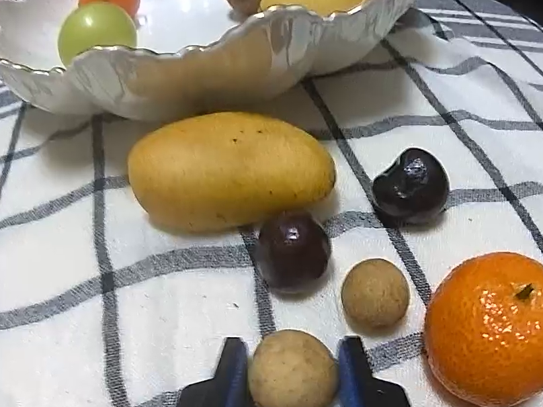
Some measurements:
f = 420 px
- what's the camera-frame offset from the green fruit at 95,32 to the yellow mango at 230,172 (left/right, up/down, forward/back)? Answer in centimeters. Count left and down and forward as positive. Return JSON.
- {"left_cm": -8.5, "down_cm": 9.0, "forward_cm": -4.8}
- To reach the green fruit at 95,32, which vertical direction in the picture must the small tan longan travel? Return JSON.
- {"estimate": "up"}
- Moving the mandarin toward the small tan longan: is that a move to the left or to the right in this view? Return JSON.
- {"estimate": "left"}
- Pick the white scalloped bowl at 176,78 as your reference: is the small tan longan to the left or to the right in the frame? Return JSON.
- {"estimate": "right"}
